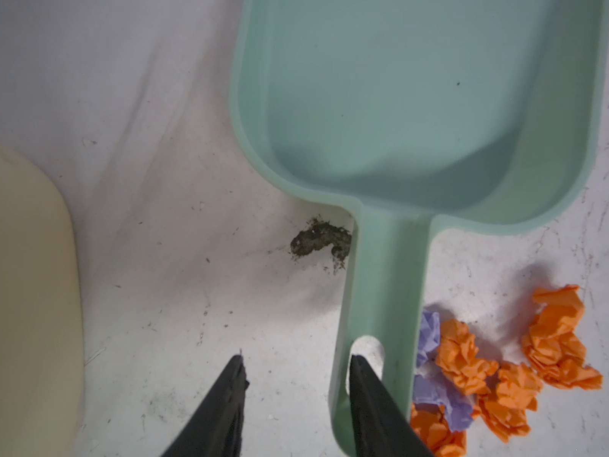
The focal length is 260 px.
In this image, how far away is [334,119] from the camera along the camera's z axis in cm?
12.4

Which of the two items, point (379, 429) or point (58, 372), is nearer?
point (379, 429)

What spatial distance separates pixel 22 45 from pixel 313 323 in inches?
7.69

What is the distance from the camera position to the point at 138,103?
125 millimetres

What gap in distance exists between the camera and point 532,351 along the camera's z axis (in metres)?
0.12

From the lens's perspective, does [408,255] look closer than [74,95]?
Yes

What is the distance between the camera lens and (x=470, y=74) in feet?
0.40

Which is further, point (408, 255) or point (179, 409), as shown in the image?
point (179, 409)

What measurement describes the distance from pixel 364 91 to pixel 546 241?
113 mm

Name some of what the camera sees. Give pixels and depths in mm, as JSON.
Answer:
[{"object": "dustpan", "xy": [415, 99], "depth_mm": 123}, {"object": "scraps", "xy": [467, 356], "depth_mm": 120}]

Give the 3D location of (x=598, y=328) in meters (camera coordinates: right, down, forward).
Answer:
(0.149, 0.047, 0.133)

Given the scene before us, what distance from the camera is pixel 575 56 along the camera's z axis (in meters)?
0.12

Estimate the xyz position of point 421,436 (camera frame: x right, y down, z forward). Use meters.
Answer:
(0.057, 0.094, 0.128)

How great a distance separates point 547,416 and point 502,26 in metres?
0.18

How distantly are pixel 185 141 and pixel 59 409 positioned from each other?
5.30 inches

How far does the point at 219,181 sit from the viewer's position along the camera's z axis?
0.13 metres

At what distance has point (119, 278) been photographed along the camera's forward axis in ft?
0.44

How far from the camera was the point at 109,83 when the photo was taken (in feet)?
0.41
